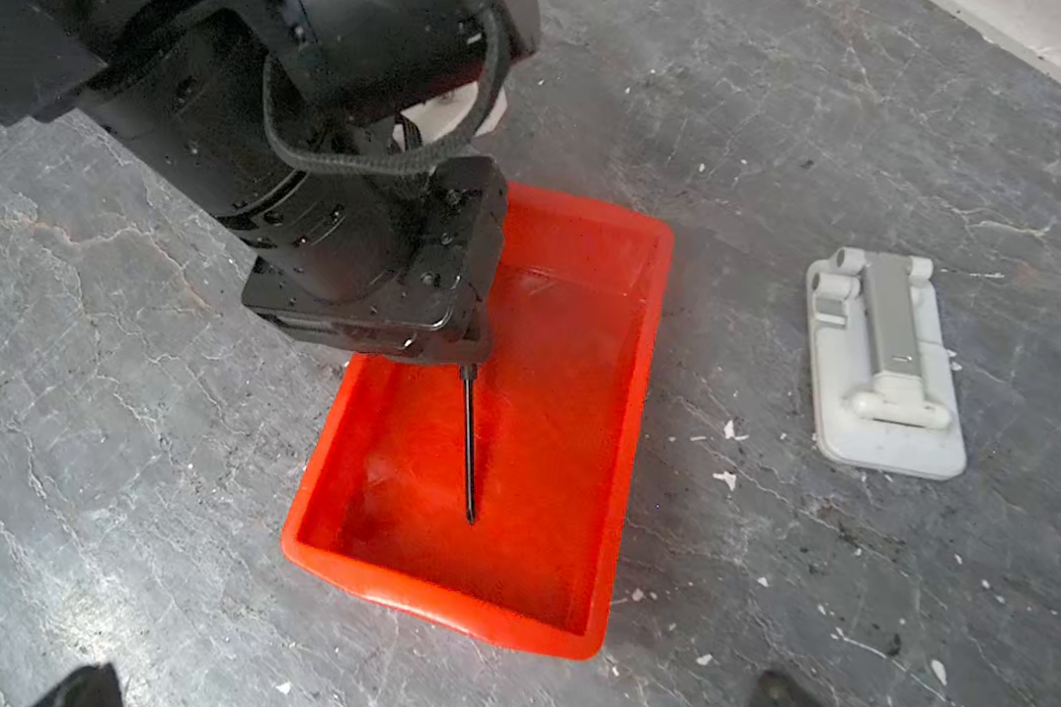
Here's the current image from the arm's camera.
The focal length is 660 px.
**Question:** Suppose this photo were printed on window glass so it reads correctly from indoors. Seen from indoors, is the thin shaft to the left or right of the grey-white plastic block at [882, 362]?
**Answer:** left

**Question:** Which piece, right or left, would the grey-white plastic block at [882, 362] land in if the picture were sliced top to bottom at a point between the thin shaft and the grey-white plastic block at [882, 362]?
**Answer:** right

